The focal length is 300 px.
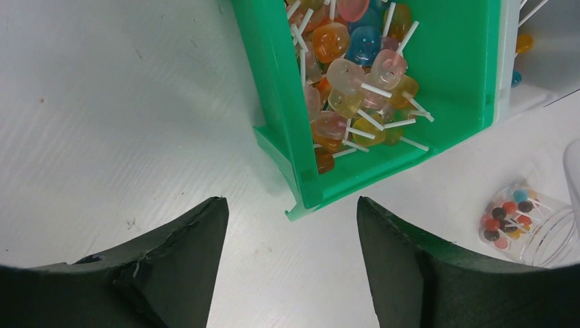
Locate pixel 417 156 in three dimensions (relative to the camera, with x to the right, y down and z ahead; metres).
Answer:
(0.085, -0.007, 0.203)

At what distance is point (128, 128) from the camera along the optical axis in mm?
165

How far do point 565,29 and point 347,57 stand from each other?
0.547 feet

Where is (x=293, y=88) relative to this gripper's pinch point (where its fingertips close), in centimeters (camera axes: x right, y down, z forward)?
(0.1, -4.8, -3.5)

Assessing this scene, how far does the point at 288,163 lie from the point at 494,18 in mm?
120

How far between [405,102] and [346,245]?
139 millimetres

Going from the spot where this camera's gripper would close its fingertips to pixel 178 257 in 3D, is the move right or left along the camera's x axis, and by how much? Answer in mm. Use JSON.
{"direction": "left", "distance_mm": 33}

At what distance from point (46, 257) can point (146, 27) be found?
146 mm

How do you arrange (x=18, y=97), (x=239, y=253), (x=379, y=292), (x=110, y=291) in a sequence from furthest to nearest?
1. (x=239, y=253)
2. (x=18, y=97)
3. (x=379, y=292)
4. (x=110, y=291)

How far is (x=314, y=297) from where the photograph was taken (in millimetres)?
275

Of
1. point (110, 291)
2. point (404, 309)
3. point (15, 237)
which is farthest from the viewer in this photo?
point (15, 237)

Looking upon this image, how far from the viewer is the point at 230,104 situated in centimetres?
18.2

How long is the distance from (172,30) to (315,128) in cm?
9.7

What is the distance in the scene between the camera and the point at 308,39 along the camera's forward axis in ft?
0.527

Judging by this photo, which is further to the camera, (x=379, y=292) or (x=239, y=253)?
(x=239, y=253)

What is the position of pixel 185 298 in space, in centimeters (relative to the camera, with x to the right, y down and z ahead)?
(-3.5, 4.2, 9.3)

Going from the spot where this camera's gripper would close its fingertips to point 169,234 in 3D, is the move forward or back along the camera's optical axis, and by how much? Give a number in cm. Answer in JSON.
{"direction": "back", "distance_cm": 5.7}

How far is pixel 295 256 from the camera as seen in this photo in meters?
0.248

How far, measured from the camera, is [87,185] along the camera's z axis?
6.60 inches

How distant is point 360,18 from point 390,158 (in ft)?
0.289

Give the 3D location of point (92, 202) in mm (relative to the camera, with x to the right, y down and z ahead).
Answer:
(-118, 21, 172)

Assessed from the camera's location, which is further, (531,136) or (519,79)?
(531,136)

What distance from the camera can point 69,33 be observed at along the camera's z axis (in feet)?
0.462

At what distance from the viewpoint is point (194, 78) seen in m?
0.169

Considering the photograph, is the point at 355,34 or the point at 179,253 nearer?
the point at 179,253

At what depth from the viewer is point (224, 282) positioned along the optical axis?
22.9 centimetres

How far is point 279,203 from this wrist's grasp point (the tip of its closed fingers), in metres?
0.074
